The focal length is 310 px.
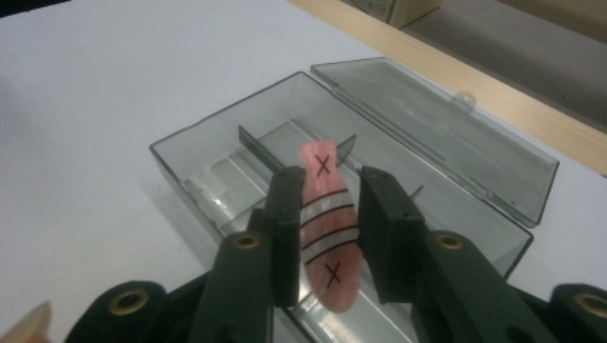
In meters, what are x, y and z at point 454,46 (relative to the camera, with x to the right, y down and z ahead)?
(0.792, -0.654, 1.617)

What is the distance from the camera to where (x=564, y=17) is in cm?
103.4

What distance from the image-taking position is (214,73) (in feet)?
0.989

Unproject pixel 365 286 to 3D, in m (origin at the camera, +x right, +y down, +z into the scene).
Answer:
(0.037, 0.069, 0.184)

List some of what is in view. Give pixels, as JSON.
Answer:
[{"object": "clear grey compartment box", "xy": [188, 156]}]

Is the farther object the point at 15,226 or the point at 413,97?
the point at 413,97

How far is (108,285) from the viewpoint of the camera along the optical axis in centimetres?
17.9

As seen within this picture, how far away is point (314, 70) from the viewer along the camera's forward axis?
241 millimetres

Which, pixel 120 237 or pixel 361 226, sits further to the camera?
pixel 120 237

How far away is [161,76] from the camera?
0.959 feet

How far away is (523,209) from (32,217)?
1.013 ft

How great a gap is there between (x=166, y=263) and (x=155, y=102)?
0.150 m

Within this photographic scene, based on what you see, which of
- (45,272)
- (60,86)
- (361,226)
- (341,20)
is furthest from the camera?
(341,20)

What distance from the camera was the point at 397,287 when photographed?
0.076m

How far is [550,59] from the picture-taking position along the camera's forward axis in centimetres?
161.4

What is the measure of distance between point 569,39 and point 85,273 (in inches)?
95.04

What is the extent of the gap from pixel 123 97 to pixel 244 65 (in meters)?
0.114

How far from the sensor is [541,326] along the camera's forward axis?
4.7cm
